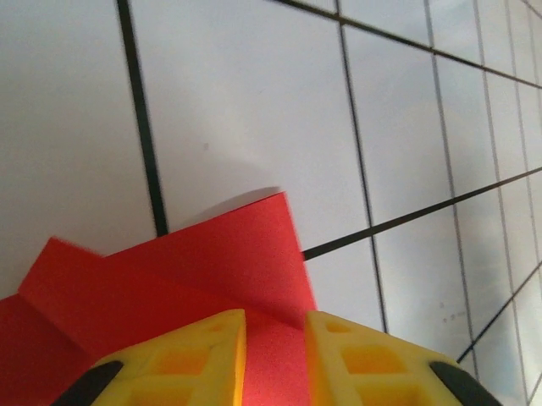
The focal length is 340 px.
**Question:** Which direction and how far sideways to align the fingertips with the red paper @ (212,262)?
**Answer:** 19 millimeters to the left.

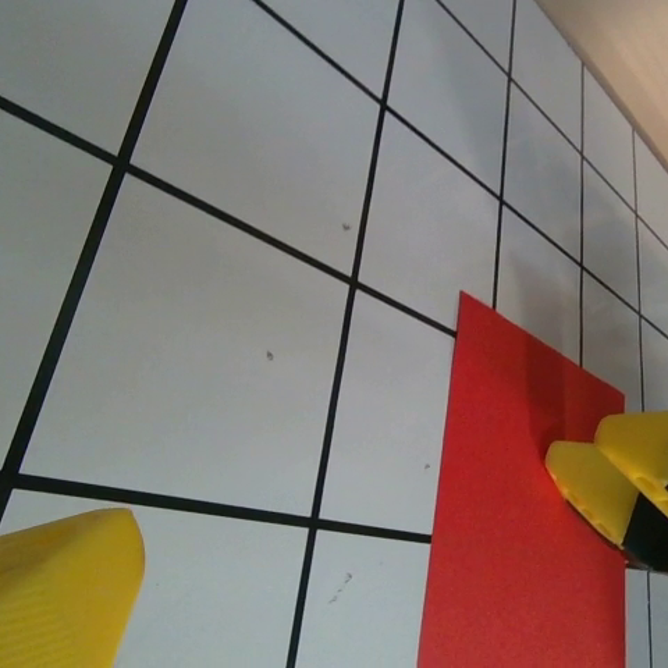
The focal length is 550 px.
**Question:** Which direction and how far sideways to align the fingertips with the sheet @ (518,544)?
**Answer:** 58 millimeters to the right.

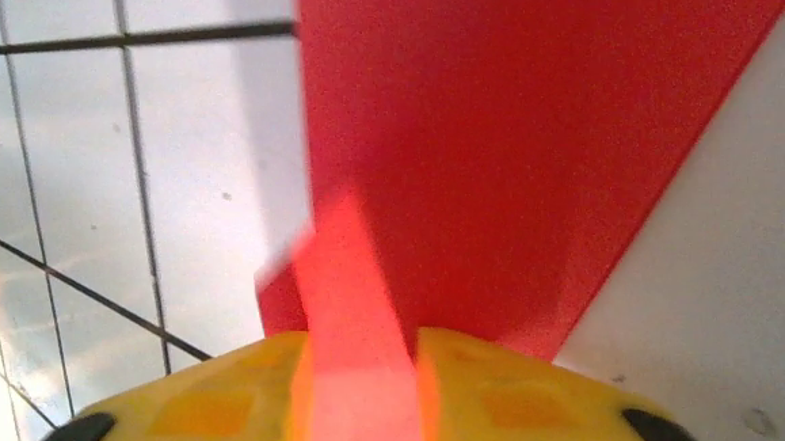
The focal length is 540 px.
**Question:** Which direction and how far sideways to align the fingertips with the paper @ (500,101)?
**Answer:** 22 millimeters to the right.

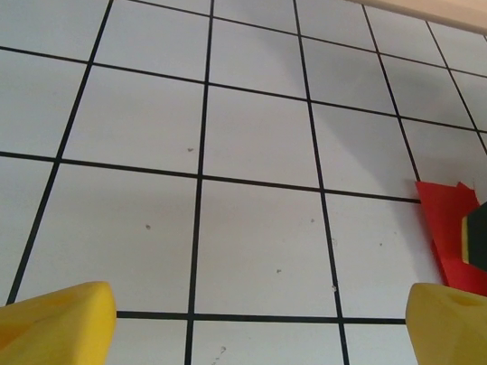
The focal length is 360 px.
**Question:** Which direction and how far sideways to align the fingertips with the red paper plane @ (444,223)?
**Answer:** 157 millimeters to the right.

